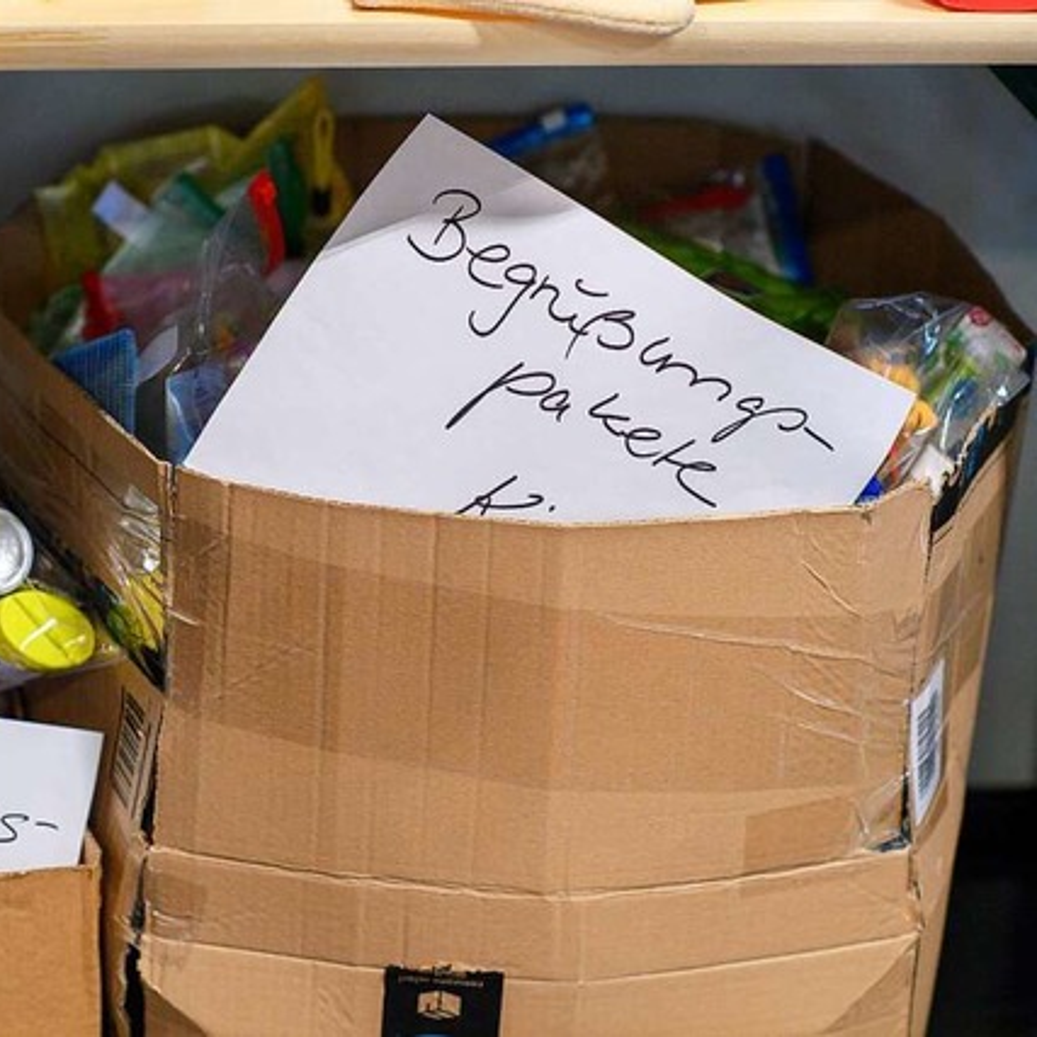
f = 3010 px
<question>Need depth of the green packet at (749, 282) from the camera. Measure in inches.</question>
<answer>Depth: 67 inches.</answer>
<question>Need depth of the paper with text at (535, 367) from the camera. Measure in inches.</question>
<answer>Depth: 59 inches.</answer>
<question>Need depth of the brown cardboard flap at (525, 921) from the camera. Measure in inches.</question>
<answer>Depth: 61 inches.</answer>
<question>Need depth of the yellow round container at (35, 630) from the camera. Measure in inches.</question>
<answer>Depth: 62 inches.</answer>
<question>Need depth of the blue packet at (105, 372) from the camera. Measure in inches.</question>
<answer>Depth: 62 inches.</answer>
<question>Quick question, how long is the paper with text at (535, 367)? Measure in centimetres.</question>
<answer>My estimate is 32 centimetres.</answer>
